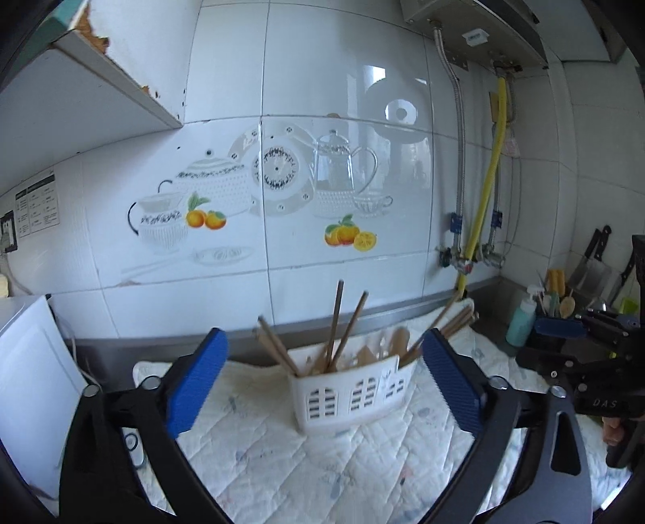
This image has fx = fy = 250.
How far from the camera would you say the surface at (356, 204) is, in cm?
The surface at (356, 204) sits about 42.0 cm away.
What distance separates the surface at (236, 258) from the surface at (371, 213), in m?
Roughly 0.243 m.
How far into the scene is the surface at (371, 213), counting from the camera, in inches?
That's 17.0 in.
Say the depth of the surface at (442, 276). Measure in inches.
Looks like 21.2 in.
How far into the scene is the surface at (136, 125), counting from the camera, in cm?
About 22.0 cm from the camera.
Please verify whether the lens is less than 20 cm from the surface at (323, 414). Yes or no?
no
